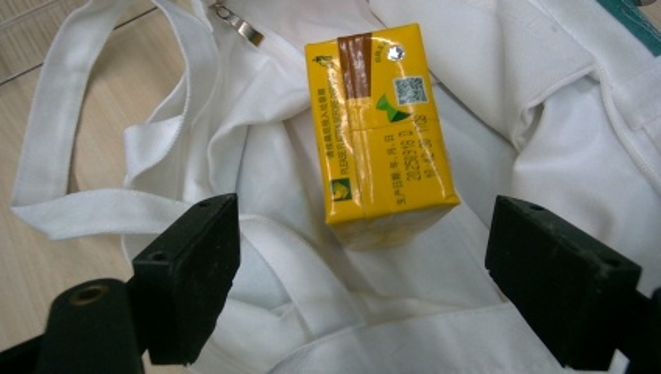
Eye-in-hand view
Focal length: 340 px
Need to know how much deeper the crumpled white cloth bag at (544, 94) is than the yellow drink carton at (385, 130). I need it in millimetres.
Approx. 62 millimeters

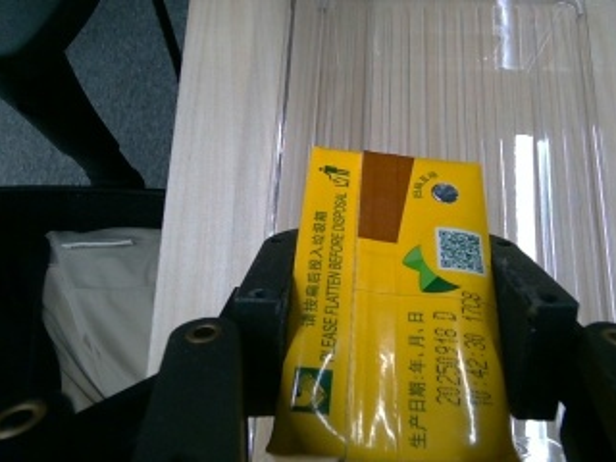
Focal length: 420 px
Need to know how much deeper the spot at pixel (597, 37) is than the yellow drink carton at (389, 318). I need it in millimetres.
Approx. 161 millimeters

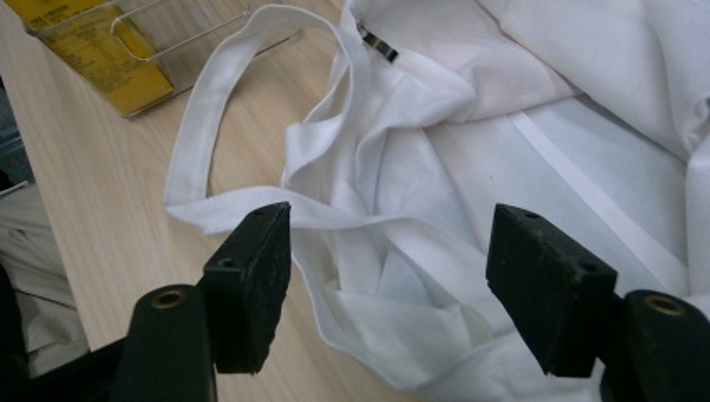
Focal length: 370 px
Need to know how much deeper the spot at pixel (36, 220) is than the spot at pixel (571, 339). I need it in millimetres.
Approx. 263 millimeters

